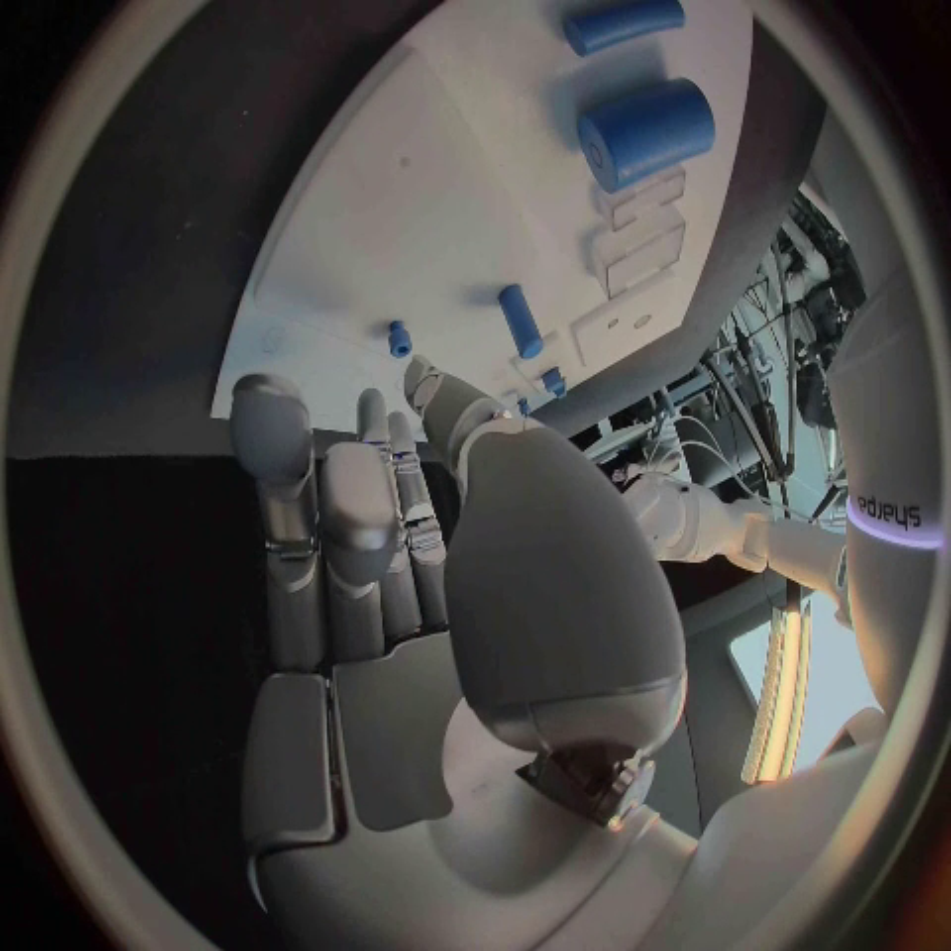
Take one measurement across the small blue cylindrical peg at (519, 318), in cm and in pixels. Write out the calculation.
True size: about 4.1 cm
Opposite edges: (506, 287), (534, 355)
Size in the image = sqrt((534 - 506)^2 + (355 - 287)^2) = 74 px
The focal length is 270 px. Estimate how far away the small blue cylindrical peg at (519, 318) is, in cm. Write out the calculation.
Depth = focal length * true size / size in the image = 270 * 4.1 / 74 = 15.0 cm
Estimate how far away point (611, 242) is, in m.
0.13
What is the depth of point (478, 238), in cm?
12.5
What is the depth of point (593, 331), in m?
0.24
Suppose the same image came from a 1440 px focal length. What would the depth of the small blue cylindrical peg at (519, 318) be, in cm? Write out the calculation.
Depth = focal length * true size / size in the image = 1440 * 4.1 / 74 = 79.8 cm
